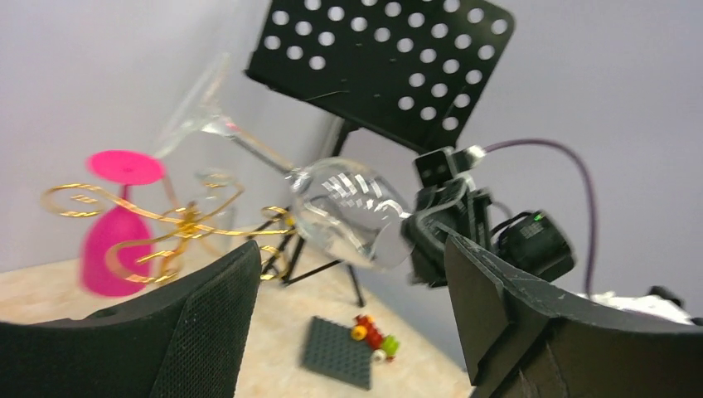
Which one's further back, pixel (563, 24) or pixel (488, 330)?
Pixel (563, 24) is farther.
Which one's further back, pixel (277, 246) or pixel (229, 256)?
Pixel (277, 246) is farther.
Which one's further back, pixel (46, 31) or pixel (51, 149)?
Pixel (51, 149) is farther.
